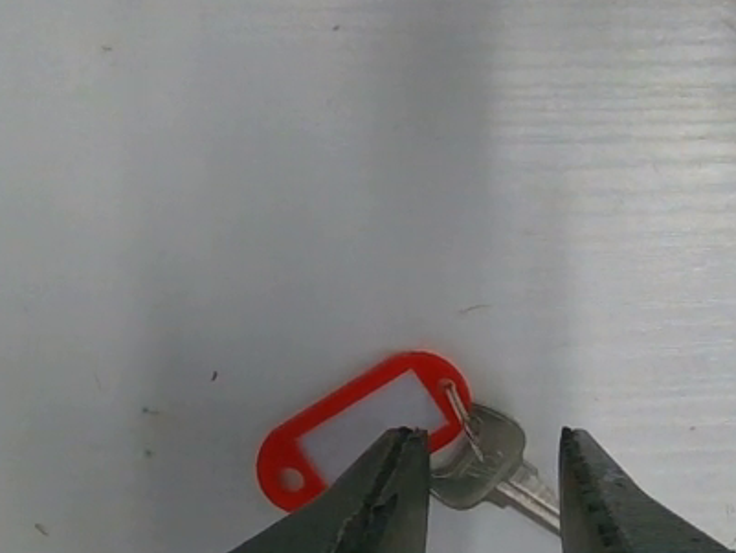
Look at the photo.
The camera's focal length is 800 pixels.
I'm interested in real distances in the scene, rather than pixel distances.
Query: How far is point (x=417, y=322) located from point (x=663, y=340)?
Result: 5.3 cm
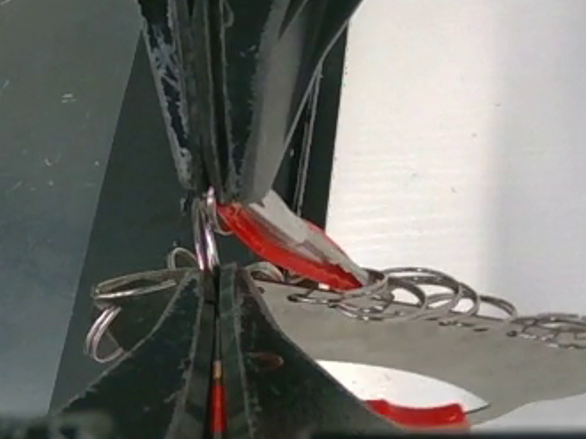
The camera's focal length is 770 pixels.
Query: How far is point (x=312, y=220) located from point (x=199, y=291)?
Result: 27.1 cm
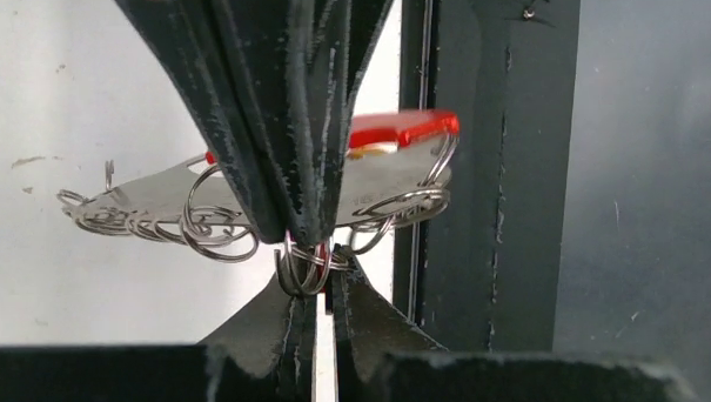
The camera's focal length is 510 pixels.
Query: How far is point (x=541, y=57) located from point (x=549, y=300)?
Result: 19.8 cm
